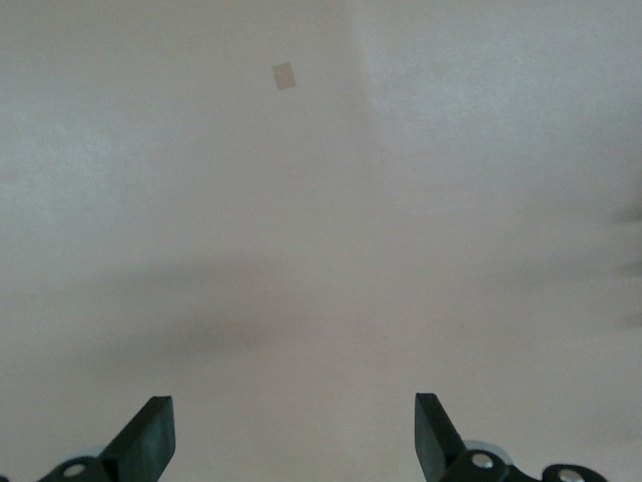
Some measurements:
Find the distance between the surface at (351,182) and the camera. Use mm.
About 534 mm.
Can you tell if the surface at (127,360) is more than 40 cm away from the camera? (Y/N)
Y.
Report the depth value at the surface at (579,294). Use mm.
About 558 mm.
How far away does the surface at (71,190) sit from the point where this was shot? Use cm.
About 53.6 cm.
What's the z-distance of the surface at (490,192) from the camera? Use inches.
About 21.1 in.
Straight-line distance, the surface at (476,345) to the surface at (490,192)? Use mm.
About 212 mm.
